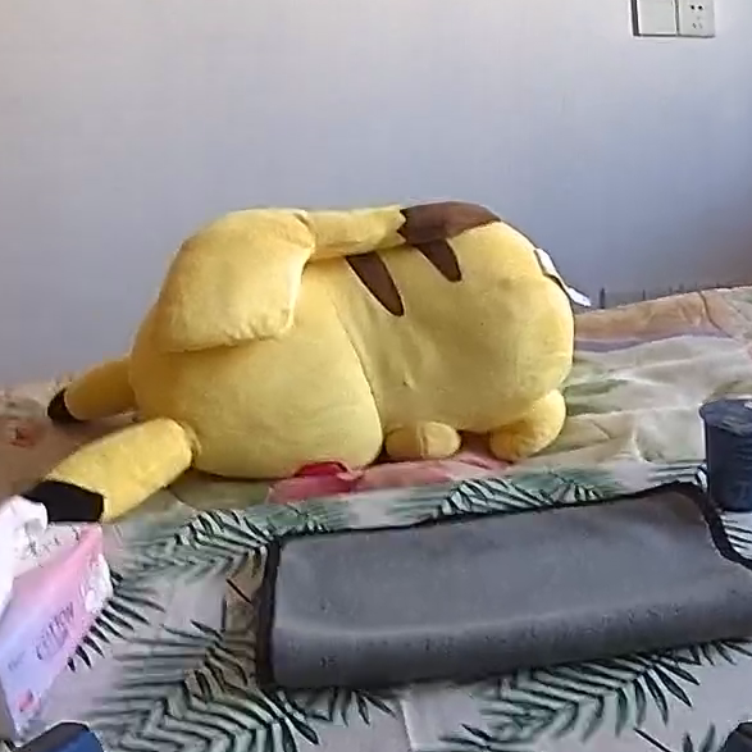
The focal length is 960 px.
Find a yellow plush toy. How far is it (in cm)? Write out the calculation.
Pixel: (360, 361)
Opposite edges: (278, 207), (314, 466)
Apparent size = √((314 - 278)² + (466 - 207)²) = 261 px
Real size ≈ 21.3 cm
Distance = focal length × real size / apparent size = 960 × 21.3 / 261 = 78.3 cm
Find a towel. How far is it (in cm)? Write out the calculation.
Pixel: (514, 595)
Opposite edges: (258, 626), (749, 559)
Apparent size = √((749 - 258)² + (626 - 559)²) = 496 px
Real size ≈ 28.4 cm
Distance = focal length × real size / apparent size = 960 × 28.4 / 496 = 55.0 cm
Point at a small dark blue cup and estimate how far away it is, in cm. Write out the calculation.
Pixel: (744, 454)
Opposite edges: (745, 399), (745, 513)
Apparent size = 513 - 399 = 114 px
Real size ≈ 7.9 cm
Distance = focal length × real size / apparent size = 960 × 7.9 / 114 = 66.5 cm
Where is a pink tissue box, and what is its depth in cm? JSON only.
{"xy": [1, 637], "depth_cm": 44.0}
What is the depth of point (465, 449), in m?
0.813
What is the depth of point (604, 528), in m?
0.602
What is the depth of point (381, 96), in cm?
157.4
